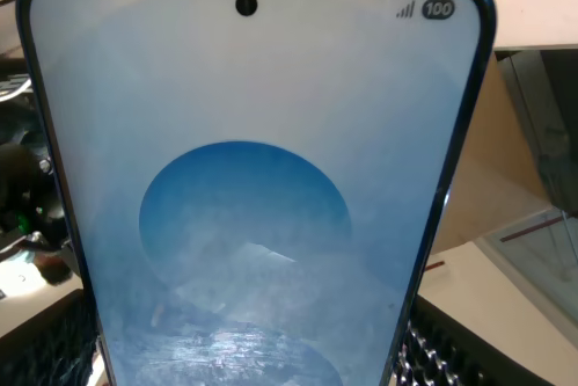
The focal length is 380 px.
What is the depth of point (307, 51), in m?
0.066
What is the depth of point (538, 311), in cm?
231.9
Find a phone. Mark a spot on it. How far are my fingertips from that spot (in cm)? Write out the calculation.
Where the fingertips would meet: at (245, 311), depth ≈ 9.5 cm
Phone: at (258, 94), depth ≈ 7.0 cm
Ahead = object depth - fingertip depth = 7.0 - 9.5 = -2.5 cm
Right of the fingertips ≈ 0.3 cm
Down from the fingertips ≈ -4.9 cm
Straight-line distance = √(ahead² + right² + down²) = √((-2.5)² + 0.3² + (-4.9)²) = 5.5 cm
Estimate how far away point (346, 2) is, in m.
0.062
